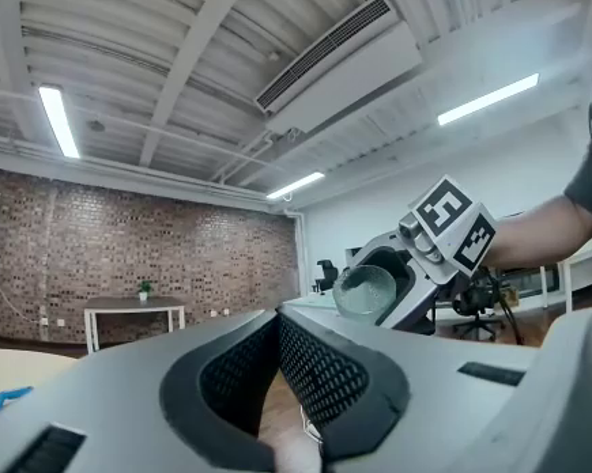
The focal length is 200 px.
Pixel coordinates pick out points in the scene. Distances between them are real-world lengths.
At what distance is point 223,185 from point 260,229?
1.374m

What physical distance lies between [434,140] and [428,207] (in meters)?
2.989

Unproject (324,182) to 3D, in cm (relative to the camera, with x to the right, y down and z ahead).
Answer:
(56.9, -104.3, 390.0)

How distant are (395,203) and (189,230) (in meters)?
3.557

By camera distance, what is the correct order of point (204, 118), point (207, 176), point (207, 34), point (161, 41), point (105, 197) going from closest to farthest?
1. point (207, 34)
2. point (161, 41)
3. point (204, 118)
4. point (105, 197)
5. point (207, 176)

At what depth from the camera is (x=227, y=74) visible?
4.835 feet

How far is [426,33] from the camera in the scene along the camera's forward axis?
1109 millimetres

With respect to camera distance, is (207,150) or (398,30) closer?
(398,30)

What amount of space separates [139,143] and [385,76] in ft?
10.337

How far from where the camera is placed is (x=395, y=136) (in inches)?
112.31

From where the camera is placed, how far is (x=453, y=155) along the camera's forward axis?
2.570m

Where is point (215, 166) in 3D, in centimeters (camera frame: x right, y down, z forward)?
(-135.9, -116.2, 315.5)

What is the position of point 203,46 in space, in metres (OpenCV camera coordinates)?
(-0.648, -1.321, 0.982)

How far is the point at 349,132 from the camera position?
2.678 metres

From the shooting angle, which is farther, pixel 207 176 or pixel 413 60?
pixel 207 176

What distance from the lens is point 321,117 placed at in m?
1.897

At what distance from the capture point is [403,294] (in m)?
0.218

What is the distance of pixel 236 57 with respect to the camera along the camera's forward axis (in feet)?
4.314

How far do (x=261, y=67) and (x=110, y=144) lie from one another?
2.474 m

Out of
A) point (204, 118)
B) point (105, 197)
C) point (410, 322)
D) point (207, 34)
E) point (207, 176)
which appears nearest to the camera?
point (410, 322)

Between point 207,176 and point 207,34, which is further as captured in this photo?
point 207,176

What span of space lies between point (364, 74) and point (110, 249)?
12.519ft

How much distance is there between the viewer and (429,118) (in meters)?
2.396
